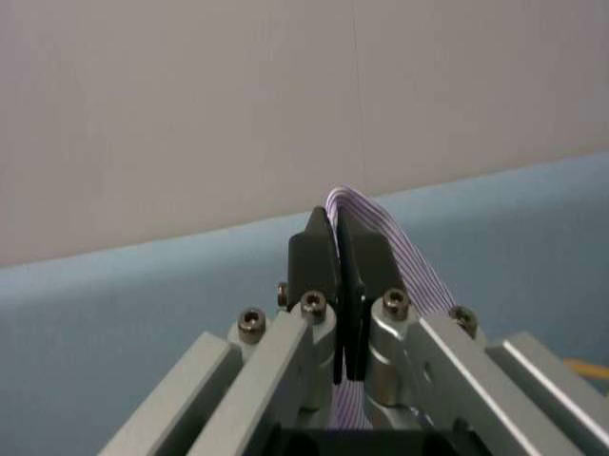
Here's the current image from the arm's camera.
Say whether point (562,104) is located less than 1 metre from the camera that shot this. Return JSON.
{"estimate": true}
Say whether point (538,107) is located less than 1 metre from the camera that shot this. Return JSON.
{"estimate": true}
Say whether point (573,268) is located less than 1 metre from the camera that shot this. Return JSON.
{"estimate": true}
Say whether point (199,320) is located less than 0.28 metres from the camera that shot this. Return JSON.
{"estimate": false}
Say whether point (566,249) is located less than 0.9 metres from the camera that shot this. Return JSON.
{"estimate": true}
Say whether point (520,200) is located less than 0.83 metres from the camera that shot this. Return JSON.
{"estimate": true}
Need depth of point (589,325) from the camera. (Unit: m) Return JSON.
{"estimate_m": 0.570}
How far is point (520,200) away from point (566,249)? (Unit: m) Return JSON.
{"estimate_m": 0.106}
